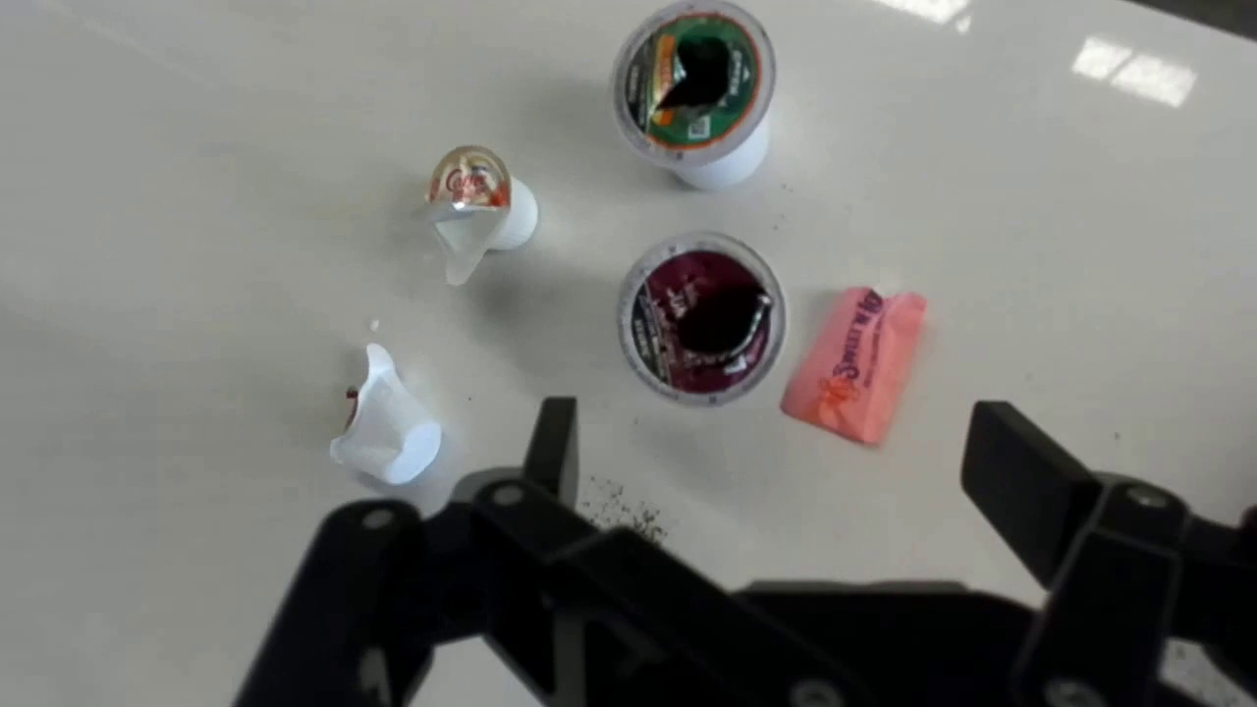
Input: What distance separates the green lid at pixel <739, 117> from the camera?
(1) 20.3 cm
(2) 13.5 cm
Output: 1
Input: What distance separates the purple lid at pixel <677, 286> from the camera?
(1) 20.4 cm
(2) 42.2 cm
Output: 1
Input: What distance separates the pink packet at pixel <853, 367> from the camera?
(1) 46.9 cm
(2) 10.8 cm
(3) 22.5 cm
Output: 3
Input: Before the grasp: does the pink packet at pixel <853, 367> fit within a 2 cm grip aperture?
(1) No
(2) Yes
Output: 1
